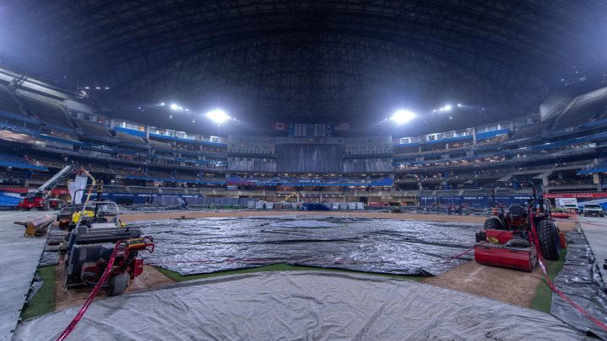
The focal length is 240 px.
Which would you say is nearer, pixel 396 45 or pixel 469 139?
pixel 396 45

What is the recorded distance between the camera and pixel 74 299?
425cm

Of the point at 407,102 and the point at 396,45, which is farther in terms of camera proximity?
the point at 407,102

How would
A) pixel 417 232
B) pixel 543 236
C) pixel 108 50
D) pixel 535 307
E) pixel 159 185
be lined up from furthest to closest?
pixel 159 185, pixel 108 50, pixel 417 232, pixel 543 236, pixel 535 307

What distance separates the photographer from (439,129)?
5929 centimetres

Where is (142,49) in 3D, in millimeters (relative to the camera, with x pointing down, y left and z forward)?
(-16492, 21799, 33213)

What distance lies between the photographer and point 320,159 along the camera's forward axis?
6677cm

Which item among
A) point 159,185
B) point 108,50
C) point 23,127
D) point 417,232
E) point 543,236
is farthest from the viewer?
point 159,185

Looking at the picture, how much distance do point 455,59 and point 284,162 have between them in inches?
1754

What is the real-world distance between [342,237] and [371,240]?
4.23 feet

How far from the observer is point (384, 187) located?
2454 inches

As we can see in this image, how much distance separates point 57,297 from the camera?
4303 millimetres

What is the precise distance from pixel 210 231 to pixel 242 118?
5408cm

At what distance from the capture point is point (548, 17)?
81.3 ft

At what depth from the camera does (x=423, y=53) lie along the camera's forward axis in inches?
1429

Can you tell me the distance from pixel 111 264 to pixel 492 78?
167 ft

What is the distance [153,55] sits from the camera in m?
35.8

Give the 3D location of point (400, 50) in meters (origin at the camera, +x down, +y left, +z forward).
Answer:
(-18.94, -15.36, 37.06)

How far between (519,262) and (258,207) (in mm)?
40800

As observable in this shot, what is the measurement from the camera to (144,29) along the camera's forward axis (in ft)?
98.5

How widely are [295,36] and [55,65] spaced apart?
33.4 m

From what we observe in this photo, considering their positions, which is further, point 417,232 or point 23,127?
point 23,127

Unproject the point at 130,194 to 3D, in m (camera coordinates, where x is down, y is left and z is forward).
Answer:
(4.36, 31.56, 44.70)
